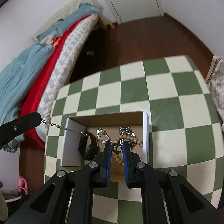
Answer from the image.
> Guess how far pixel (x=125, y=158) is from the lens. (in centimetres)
9.0 cm
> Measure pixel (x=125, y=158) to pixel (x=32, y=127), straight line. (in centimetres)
11.4 cm
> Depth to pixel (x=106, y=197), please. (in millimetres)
197 mm
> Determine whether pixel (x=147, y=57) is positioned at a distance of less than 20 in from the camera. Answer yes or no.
No
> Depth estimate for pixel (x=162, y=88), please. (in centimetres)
25.1 cm
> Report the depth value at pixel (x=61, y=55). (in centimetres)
63.0 cm
